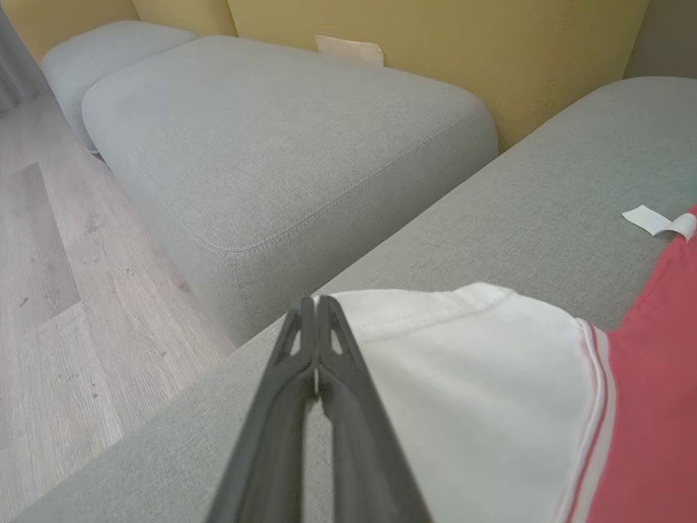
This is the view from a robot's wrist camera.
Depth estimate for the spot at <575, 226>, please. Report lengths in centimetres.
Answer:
Estimated at 33.9 centimetres.
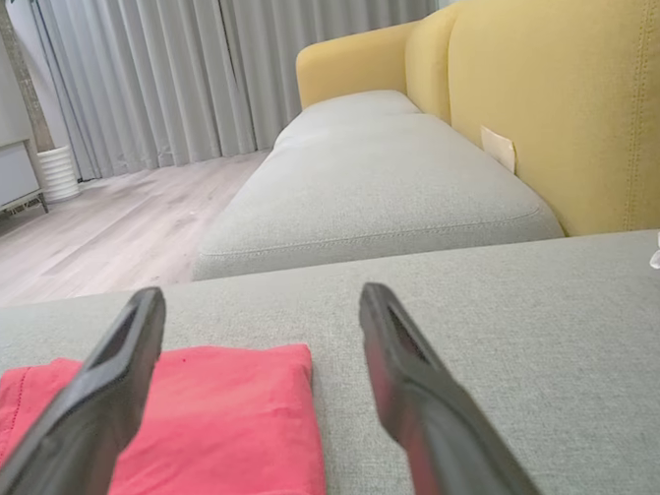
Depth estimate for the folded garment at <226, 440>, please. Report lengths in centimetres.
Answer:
Estimated at 23.2 centimetres.
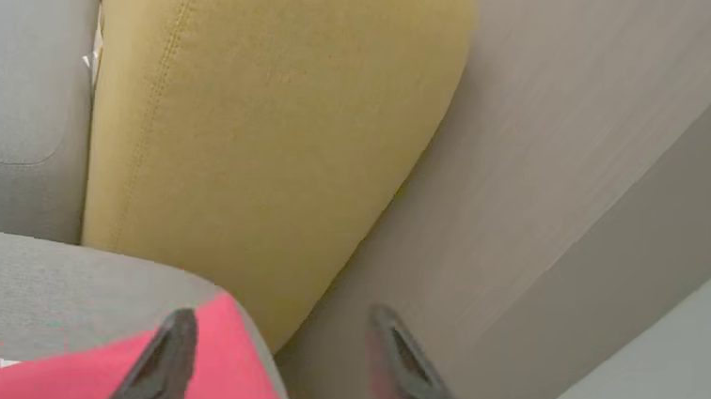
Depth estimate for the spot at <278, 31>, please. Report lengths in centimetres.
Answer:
Estimated at 37.6 centimetres.
